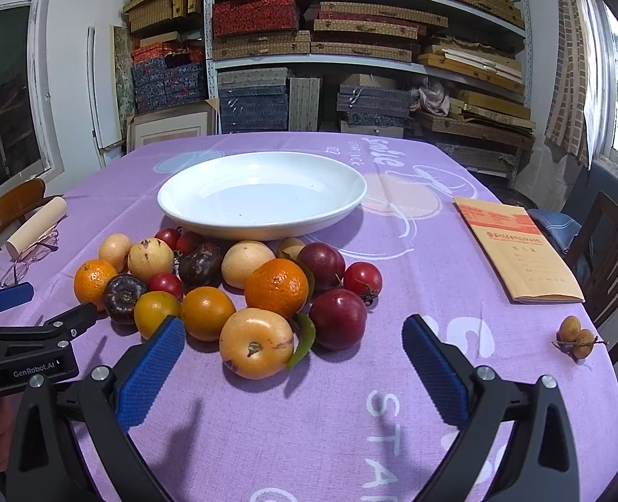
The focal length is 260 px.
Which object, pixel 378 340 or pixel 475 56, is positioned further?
pixel 475 56

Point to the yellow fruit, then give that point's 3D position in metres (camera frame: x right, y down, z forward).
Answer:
(255, 342), at (-0.030, 0.052, 0.142)

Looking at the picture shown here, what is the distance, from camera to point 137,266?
0.189 metres

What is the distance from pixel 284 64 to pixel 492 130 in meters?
1.233

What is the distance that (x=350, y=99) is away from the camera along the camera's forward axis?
4.049 feet

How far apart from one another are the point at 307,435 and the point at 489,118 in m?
1.598

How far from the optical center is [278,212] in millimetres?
301

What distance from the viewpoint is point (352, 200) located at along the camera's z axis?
11.68 inches

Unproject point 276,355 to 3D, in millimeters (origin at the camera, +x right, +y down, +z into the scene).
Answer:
(-18, 59, 140)

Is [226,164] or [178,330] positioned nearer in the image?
[178,330]

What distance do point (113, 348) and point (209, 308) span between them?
9.8cm

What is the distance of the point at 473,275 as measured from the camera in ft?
0.774

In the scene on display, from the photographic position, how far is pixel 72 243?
0.867ft

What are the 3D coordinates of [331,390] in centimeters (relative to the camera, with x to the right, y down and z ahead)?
(1.5, 8.8, 15.0)

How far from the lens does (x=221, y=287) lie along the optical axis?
0.219 m

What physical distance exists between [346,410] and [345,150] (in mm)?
544

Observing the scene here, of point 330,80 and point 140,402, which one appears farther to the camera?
point 330,80

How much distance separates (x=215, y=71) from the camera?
3.836ft
